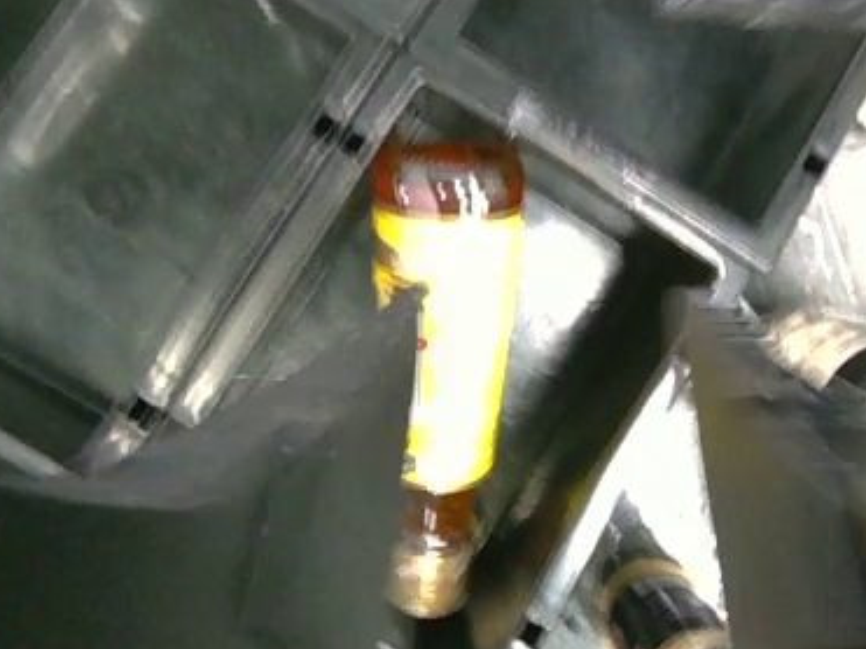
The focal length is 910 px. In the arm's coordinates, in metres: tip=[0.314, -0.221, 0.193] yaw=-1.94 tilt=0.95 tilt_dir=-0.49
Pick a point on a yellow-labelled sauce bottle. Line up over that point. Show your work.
Yellow-labelled sauce bottle: at (451, 199)
Where the gripper would land: (497, 286)
Offset right in the image ≈ -0.013 m
Offset up in the image ≈ 0.024 m
Image right, in the arm's axes = (cos(yaw), sin(yaw)) = (cos(-1.94), sin(-1.94)) = (-0.361, -0.933)
Image up, in the arm's axes = (-sin(yaw), cos(yaw)) = (0.933, -0.361)
Move = offset right × image right + offset up × image up = -0.013 × (-0.361, -0.933) + 0.024 × (0.933, -0.361) = (0.027, 0.003) m
Target = tip + move = (0.314, -0.221) + (0.027, 0.003) = (0.341, -0.218) m
Length of the move = √(0.027² + 0.003²) = 0.027 m
Lined up to begin with (within 0.02 m)? 0.027 ≥ 0.02, so no
